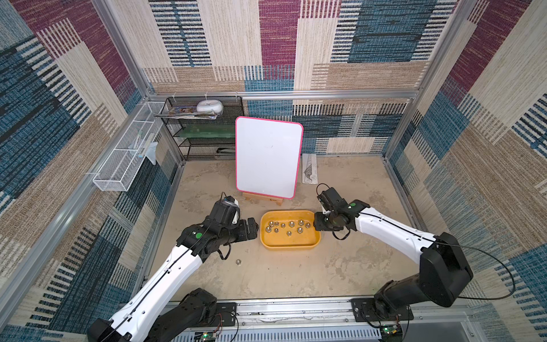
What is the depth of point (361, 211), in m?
0.597
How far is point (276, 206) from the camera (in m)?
1.030
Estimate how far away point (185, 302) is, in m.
0.610
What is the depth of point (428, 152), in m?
0.937
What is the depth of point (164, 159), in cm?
110.9
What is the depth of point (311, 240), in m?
0.929
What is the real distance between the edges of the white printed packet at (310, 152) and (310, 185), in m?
0.209
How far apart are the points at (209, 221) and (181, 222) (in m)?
0.488
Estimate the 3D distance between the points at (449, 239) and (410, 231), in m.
0.070
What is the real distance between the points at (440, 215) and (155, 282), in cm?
101.7
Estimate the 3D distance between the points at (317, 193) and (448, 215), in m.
0.560
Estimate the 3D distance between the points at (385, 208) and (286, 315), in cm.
63.7
